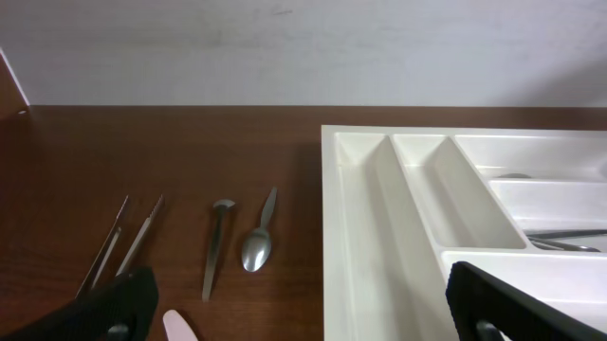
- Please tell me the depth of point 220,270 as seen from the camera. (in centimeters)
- 29.4 centimeters
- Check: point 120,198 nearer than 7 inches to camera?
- No
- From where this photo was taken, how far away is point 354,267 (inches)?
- 11.9 inches
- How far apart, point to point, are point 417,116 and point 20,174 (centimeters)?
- 63.6 centimeters
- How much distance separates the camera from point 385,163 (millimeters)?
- 408 millimeters
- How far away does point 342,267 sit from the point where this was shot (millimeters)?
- 244 millimeters
